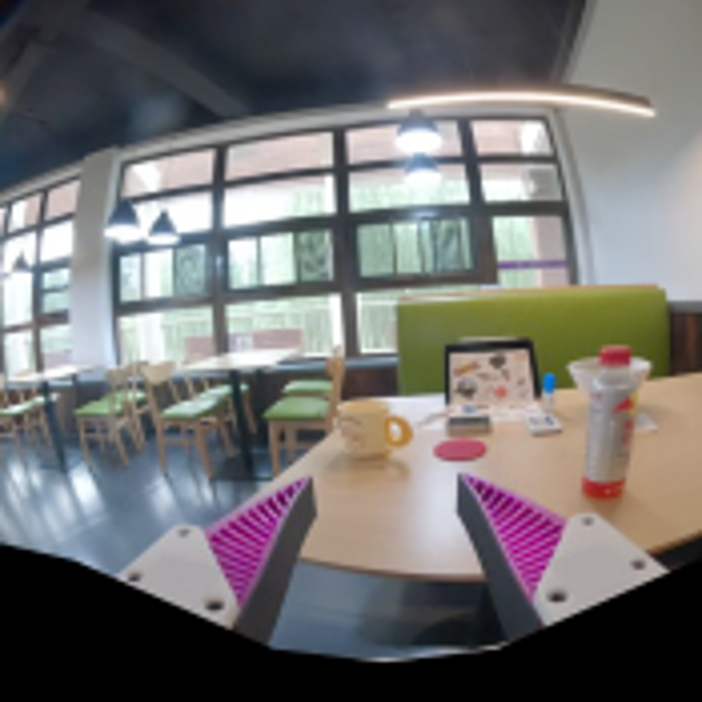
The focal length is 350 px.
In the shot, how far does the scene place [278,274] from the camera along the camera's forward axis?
11.136 ft

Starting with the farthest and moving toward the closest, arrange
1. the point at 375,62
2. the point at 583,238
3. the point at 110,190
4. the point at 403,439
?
1. the point at 110,190
2. the point at 583,238
3. the point at 375,62
4. the point at 403,439

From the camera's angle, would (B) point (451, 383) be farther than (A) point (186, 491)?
No

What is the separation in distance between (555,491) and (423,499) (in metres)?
0.171

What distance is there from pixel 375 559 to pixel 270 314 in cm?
330.8

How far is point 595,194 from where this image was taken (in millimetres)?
2162

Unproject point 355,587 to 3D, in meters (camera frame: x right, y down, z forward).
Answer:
(-0.009, 0.887, 1.094)

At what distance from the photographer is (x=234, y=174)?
10.847ft

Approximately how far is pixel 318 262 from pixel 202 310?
4.366 ft

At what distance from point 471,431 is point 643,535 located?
0.422m

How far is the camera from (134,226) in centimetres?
190.3

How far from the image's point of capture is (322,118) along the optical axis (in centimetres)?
294.6

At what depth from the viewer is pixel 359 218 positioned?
10.550 ft

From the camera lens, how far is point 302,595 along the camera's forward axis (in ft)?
3.468

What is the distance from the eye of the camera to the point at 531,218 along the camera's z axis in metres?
2.871

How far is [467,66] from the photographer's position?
228.4 cm

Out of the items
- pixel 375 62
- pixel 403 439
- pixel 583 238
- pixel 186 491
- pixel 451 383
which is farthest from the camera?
pixel 583 238

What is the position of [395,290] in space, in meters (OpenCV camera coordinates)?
(0.408, -0.565, 3.242)

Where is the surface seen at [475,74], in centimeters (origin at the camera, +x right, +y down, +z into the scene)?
(110.8, -266.4, 239.6)

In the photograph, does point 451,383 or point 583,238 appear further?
point 583,238

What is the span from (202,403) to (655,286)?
2.836 metres

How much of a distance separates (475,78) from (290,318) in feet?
10.107

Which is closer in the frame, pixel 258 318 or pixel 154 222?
pixel 154 222
